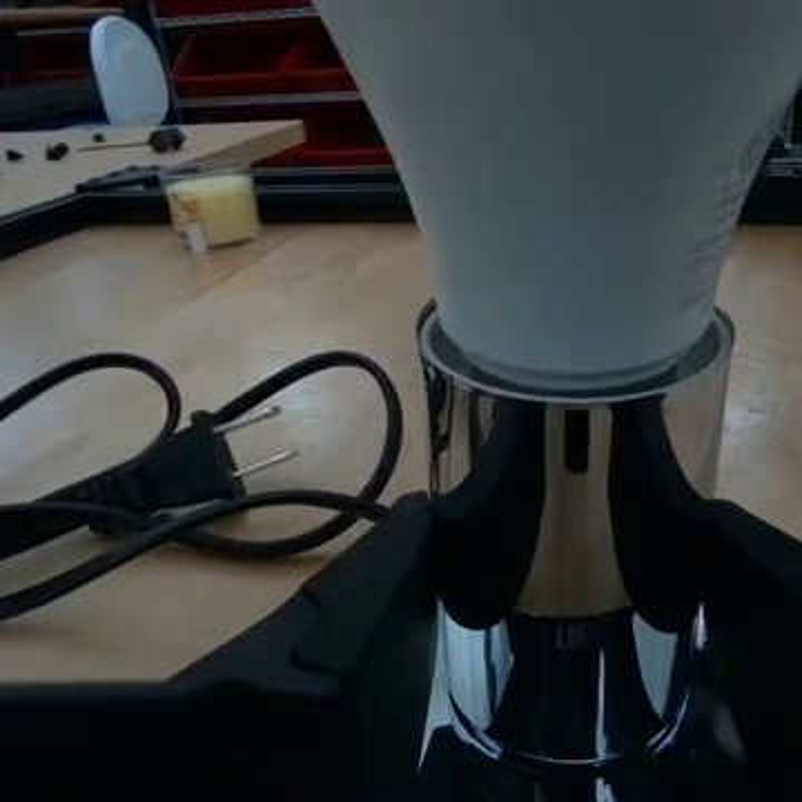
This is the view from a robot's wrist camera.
On the wrist cam picture, the white cone at [580, 154] is away from where the fingers aim, vertically, by 0.05 metres up.
On the wrist cam picture, the chrome collar at [564, 482] is away from where the fingers aim, vertically, by 0.02 metres up.
